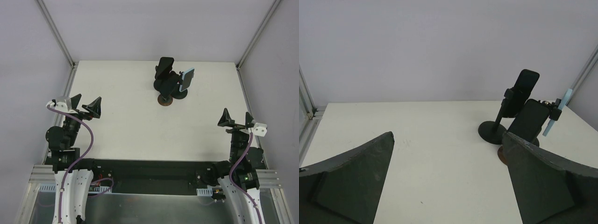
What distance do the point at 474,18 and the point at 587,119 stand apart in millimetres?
748

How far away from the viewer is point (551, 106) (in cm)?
52.0

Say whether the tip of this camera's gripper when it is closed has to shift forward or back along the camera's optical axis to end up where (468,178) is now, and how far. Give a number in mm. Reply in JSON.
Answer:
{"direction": "forward", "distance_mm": 367}

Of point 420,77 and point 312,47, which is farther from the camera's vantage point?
point 420,77

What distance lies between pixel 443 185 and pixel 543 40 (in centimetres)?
67.9

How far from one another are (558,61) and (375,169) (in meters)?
0.938

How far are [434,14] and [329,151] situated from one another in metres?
0.525

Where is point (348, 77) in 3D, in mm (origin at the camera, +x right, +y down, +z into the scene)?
(-358, -134, 647)

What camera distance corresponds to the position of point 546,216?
0.083m

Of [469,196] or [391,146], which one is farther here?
[469,196]

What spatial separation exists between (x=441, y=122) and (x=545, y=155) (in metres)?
0.607

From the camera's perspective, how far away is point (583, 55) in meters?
0.838

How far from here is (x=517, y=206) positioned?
1.550ft

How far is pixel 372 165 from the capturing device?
10.9cm

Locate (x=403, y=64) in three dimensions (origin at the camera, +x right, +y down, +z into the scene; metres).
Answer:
(-0.168, -0.185, 0.666)

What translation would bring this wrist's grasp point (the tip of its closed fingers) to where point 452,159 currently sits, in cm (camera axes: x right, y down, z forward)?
(0.9, 11.9, 41.2)

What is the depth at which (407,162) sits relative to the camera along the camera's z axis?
52.9cm

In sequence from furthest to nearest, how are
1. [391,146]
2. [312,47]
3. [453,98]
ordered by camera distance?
[453,98] → [312,47] → [391,146]

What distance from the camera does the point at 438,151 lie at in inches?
22.79

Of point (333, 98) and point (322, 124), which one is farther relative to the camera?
point (333, 98)

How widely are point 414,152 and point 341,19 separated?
44.8 cm

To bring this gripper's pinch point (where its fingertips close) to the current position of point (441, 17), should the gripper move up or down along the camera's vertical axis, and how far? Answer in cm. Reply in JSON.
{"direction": "up", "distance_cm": 33.5}

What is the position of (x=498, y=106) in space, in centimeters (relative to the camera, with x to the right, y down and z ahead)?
(22.2, -3.8, 83.7)

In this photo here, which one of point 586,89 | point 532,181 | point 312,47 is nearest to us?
point 532,181

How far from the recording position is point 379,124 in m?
0.634

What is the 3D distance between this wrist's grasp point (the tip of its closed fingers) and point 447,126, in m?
0.526

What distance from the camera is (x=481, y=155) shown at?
59.0cm
